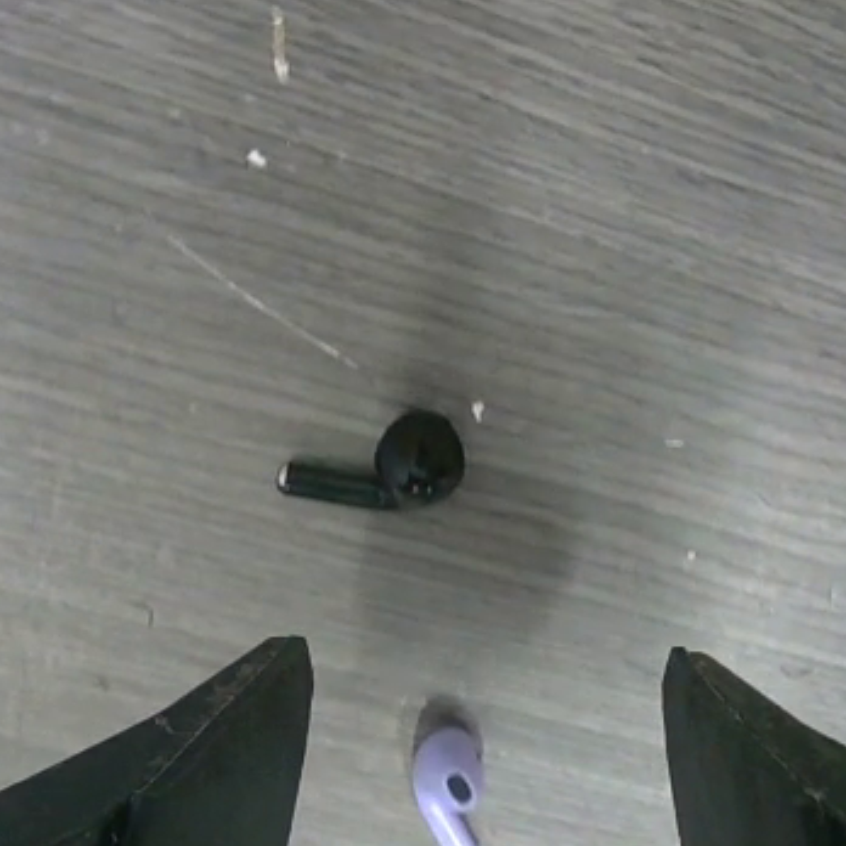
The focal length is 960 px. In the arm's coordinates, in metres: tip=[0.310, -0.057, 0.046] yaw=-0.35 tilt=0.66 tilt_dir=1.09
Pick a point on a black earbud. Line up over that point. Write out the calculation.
Black earbud: at (416, 465)
Going straight down, the gripper lands at: (467, 604)
Gap right in the image ≈ -0.009 m
Gap up in the image ≈ 0.028 m
Image right, in the arm's axes = (cos(yaw), sin(yaw)) = (cos(-0.35), sin(-0.35)) = (0.939, -0.343)
Image up, in the arm's axes = (-sin(yaw), cos(yaw)) = (0.343, 0.939)
Move = gap right × image right + gap up × image up = -0.009 × (0.939, -0.343) + 0.028 × (0.343, 0.939) = (0.001, 0.029) m
Goal = tip + move = (0.310, -0.057) + (0.001, 0.029) = (0.311, -0.028) m
Length of the move = √(0.001² + 0.029²) = 0.029 m
Lined up before moving (within 0.02 m)? 0.029 ≥ 0.02, so no
